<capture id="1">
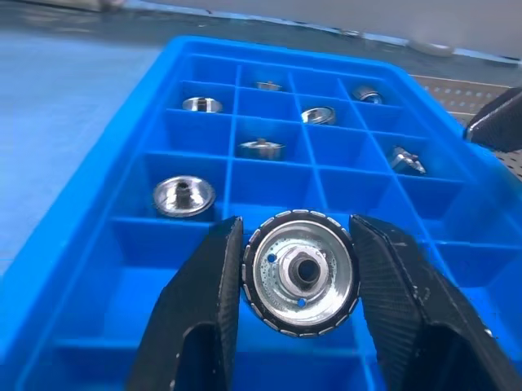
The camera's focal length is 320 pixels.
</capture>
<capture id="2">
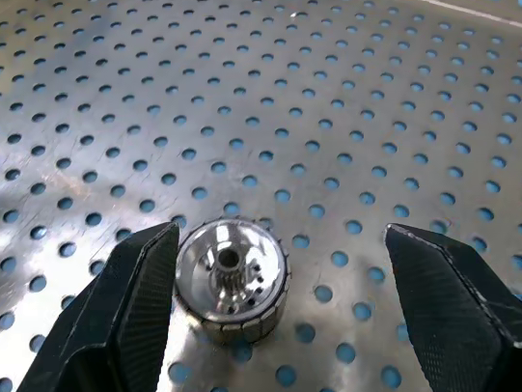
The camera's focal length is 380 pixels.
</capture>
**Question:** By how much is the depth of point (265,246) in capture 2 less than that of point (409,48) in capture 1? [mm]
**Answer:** 509

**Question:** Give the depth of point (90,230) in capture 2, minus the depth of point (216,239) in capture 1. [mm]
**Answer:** 53

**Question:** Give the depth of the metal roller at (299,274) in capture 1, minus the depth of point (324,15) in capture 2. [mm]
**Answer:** -127

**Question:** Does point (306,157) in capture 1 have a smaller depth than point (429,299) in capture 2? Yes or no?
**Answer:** no

